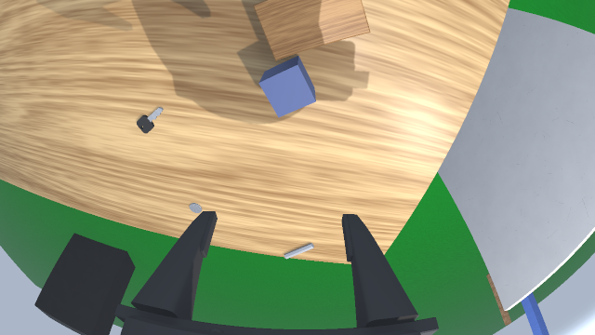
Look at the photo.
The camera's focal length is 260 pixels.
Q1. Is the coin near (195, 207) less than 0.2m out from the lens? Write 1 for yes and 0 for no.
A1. 0

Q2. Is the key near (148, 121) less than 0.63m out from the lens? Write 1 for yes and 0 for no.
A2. 1

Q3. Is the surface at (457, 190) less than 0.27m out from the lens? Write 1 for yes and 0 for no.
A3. 0

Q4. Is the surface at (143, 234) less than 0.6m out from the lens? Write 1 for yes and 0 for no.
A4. 0

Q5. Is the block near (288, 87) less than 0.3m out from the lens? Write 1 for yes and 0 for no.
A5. 1

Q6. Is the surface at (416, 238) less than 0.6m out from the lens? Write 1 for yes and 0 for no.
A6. 0

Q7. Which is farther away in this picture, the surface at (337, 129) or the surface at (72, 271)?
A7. surface at (72, 271)

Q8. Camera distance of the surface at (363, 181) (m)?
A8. 0.318

